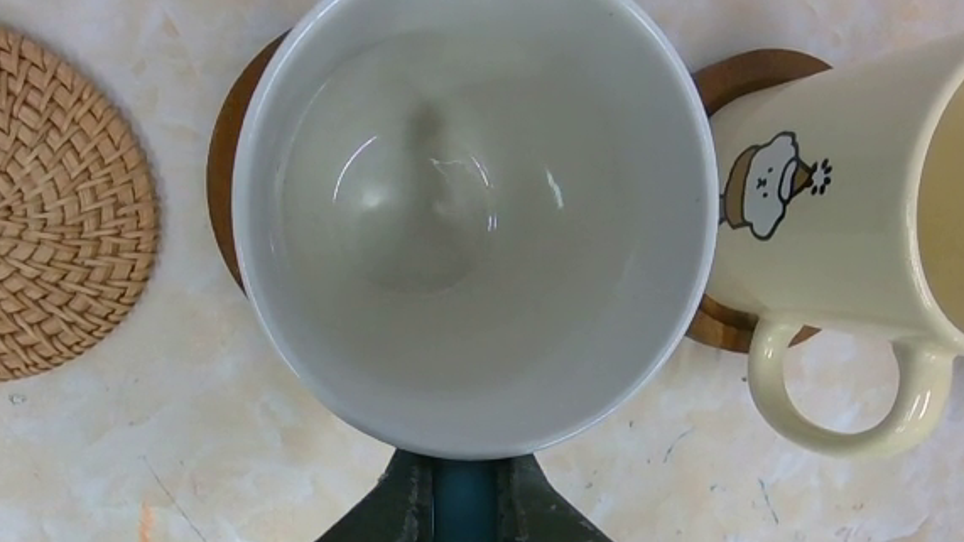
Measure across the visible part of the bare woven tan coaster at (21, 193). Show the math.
Actual size: about 9.2 cm
Opposite edges: (39, 43), (39, 372)
Size in pixels = 372 - 43 = 329 px
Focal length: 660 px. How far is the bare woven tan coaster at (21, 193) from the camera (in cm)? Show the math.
Depth = focal length * actual size / size in pixels = 660 * 9.2 / 329 = 18.5 cm
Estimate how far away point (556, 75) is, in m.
0.124
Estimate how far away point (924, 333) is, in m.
0.162
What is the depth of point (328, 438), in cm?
22.5
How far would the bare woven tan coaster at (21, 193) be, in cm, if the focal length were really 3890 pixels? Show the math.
Depth = focal length * actual size / size in pixels = 3890 * 9.2 / 329 = 108.8 cm
